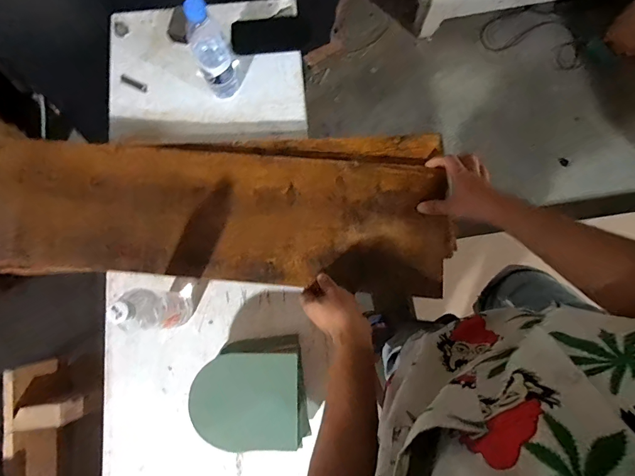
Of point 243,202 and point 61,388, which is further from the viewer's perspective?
point 61,388

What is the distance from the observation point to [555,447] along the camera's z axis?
0.217 meters

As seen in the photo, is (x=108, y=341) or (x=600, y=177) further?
(x=600, y=177)

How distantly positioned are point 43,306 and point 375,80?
70.27 inches

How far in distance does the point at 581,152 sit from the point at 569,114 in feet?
0.586

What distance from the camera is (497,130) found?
1.746 m

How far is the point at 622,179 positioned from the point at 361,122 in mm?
1173

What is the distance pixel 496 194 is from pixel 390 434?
364 mm

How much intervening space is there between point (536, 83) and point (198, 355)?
177.5 centimetres

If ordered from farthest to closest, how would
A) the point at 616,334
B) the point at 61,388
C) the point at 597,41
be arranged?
the point at 597,41 > the point at 61,388 > the point at 616,334

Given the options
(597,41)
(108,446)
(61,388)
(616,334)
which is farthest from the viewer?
(597,41)

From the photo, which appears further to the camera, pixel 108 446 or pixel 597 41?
pixel 597 41

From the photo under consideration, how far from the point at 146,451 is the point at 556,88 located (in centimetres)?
198.2

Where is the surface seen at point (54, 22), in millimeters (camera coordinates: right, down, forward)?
(-959, -788, 1292)

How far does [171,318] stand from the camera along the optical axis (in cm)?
59.5

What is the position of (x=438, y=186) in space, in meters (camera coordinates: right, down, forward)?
(0.218, -0.095, 0.687)

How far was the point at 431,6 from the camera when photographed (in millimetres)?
1507

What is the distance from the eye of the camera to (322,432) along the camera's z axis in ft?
1.520

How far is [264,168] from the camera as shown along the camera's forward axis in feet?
2.216

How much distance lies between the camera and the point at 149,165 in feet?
2.154

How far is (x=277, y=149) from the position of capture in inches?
27.06

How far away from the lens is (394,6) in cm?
168.9

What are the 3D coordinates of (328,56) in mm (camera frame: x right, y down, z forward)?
(44, -797, 1613)
